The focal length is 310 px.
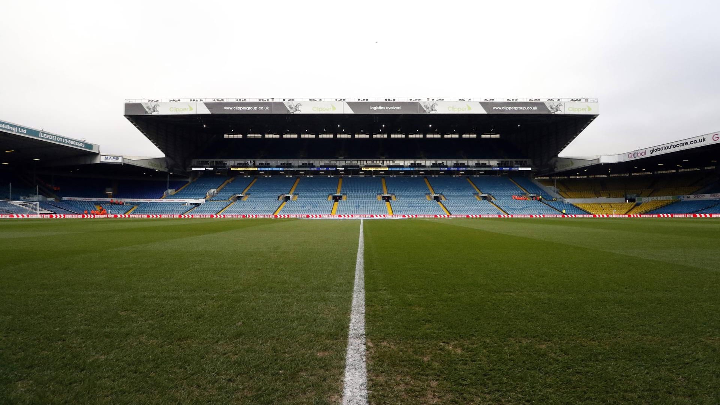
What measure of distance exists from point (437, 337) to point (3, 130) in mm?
37527

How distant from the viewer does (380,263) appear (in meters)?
6.71

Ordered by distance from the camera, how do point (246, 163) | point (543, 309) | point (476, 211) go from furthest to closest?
point (246, 163) > point (476, 211) > point (543, 309)

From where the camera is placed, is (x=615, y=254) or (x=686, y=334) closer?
(x=686, y=334)

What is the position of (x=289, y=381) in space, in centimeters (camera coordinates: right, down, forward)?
(-48, 123, 215)

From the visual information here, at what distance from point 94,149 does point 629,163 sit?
63.7 meters

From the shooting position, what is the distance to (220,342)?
2.78 meters

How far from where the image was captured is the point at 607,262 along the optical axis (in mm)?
6551

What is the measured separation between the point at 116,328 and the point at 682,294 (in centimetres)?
670

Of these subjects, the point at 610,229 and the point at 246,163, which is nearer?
the point at 610,229

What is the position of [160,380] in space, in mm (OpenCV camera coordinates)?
(-1365, 1216, 2146)

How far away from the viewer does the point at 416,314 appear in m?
3.49

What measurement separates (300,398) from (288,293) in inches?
98.0

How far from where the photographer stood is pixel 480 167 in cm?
4997

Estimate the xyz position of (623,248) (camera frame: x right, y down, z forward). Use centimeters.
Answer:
(726, 127, 863)

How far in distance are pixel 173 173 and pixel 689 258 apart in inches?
2102

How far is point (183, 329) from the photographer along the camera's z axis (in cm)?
305

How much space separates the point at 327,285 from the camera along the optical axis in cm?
482

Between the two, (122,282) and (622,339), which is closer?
(622,339)

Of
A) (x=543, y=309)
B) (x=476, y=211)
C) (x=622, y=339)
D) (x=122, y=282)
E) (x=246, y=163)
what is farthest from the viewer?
(x=246, y=163)

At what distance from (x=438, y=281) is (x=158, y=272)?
496cm

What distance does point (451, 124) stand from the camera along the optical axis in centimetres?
4597

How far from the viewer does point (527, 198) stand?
45719mm
